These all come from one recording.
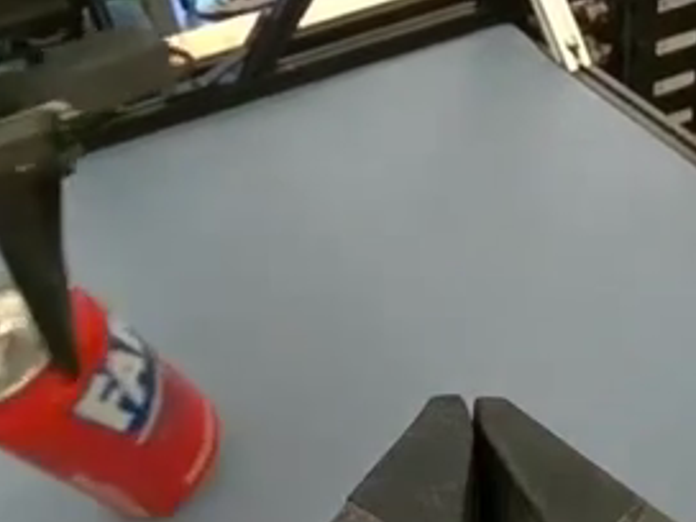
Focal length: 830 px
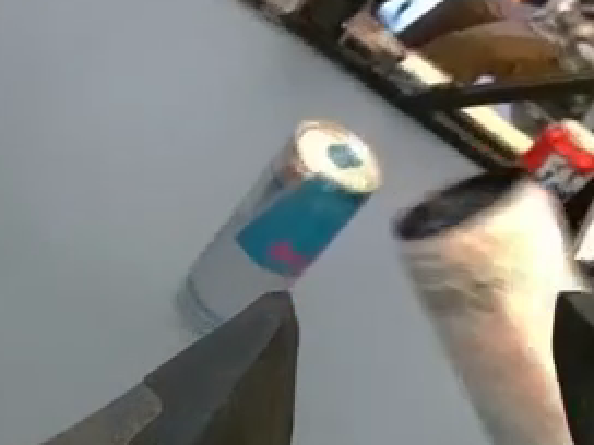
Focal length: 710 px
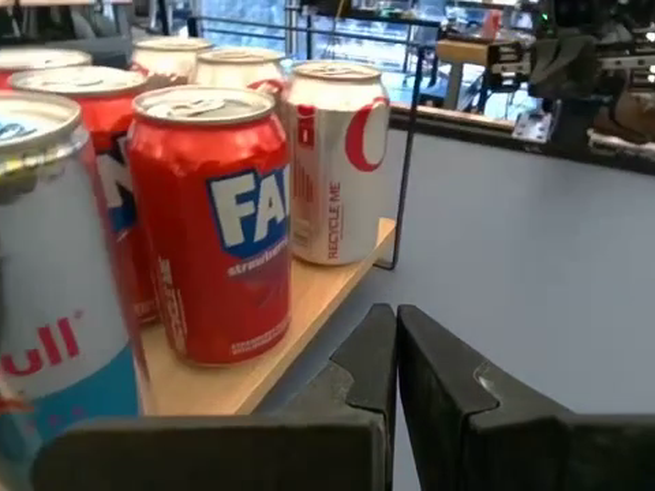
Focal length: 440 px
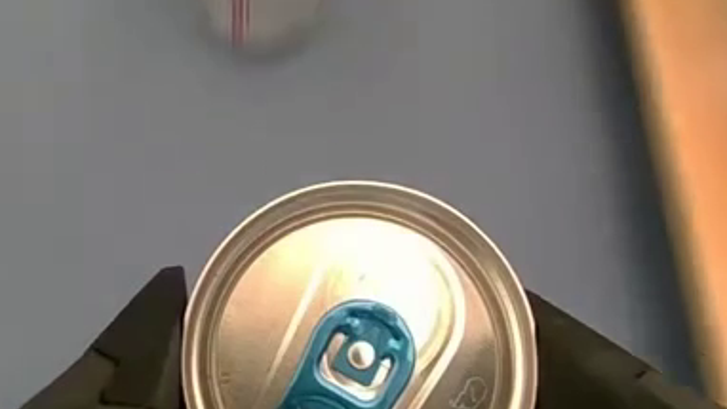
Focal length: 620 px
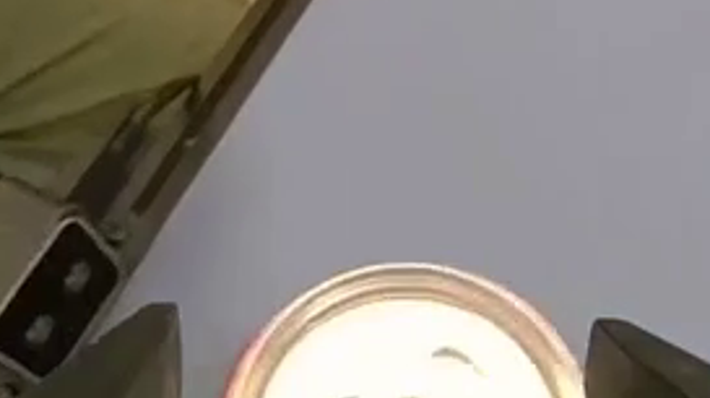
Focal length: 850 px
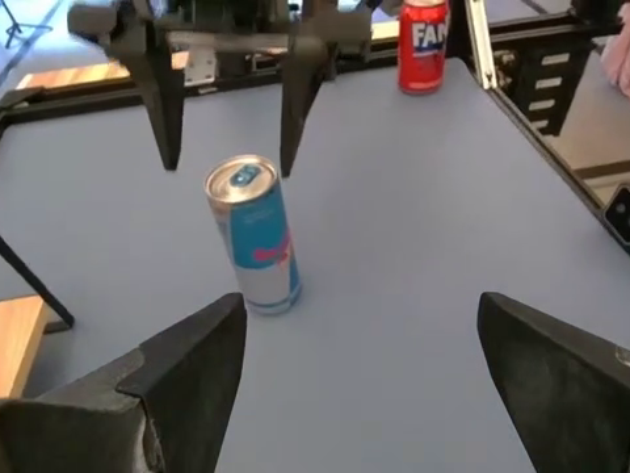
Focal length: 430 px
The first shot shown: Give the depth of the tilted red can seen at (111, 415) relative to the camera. approximately 31.4 centimetres
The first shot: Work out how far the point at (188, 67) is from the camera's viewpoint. approximately 68.6 centimetres
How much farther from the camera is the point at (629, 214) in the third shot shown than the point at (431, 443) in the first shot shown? 41.2 centimetres
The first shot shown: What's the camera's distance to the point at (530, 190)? approximately 53.5 centimetres
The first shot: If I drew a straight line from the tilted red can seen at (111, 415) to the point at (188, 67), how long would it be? approximately 43.1 centimetres
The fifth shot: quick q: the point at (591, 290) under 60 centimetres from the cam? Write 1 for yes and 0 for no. 1
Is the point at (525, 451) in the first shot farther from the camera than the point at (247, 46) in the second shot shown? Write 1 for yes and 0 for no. 0
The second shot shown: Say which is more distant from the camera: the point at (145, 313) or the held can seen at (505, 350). the point at (145, 313)
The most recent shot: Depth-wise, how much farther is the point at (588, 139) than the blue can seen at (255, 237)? approximately 183.5 centimetres
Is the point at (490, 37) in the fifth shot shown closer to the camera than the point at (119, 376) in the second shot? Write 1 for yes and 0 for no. 1
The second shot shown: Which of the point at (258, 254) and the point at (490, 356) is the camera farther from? the point at (258, 254)
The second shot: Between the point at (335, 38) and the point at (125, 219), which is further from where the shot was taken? the point at (335, 38)
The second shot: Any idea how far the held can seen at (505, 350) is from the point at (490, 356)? approximately 0.6 centimetres
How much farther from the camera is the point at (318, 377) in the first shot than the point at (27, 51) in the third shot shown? 17.9 centimetres
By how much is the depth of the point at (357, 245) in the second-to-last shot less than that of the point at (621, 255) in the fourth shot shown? 6.3 centimetres
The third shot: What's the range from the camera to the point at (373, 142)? approximately 26.1 centimetres
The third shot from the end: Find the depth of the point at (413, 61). approximately 35.1 centimetres
